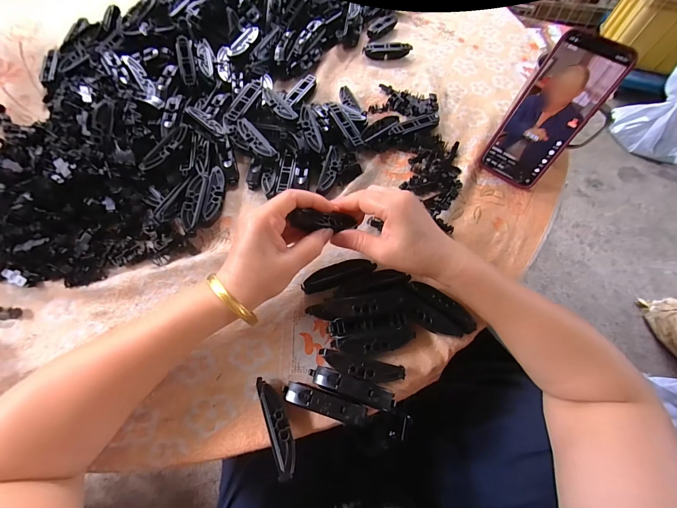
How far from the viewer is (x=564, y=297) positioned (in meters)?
0.975

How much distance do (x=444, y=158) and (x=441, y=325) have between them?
0.227 metres

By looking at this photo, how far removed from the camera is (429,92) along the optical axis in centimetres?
44.3

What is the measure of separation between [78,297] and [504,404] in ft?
1.552

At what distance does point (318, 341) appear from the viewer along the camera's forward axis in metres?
0.299

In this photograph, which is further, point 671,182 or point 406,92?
point 671,182

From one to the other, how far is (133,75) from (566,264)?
1232mm

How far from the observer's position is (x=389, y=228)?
26.9cm

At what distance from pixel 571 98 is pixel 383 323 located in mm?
311

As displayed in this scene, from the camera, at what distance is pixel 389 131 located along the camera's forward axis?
0.397 meters

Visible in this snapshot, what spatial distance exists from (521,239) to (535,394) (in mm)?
169

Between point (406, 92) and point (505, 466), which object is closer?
point (505, 466)

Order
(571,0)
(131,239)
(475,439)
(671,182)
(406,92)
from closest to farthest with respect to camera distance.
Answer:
(131,239) → (475,439) → (406,92) → (671,182) → (571,0)

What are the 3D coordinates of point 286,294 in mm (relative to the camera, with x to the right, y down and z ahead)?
(-56, 43, 316)

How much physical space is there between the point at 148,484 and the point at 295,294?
0.921 m

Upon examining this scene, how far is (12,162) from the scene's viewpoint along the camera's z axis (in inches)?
12.49

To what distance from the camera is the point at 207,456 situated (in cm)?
25.2

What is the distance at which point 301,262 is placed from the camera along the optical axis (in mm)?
254

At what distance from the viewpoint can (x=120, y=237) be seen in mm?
324

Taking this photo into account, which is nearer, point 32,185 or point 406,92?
point 32,185

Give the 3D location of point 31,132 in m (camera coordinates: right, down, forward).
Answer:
(-0.336, -0.133, 0.326)

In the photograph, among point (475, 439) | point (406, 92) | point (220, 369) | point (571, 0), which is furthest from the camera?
point (571, 0)

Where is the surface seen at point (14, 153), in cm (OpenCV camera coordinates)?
(-34.9, -10.8, 32.1)
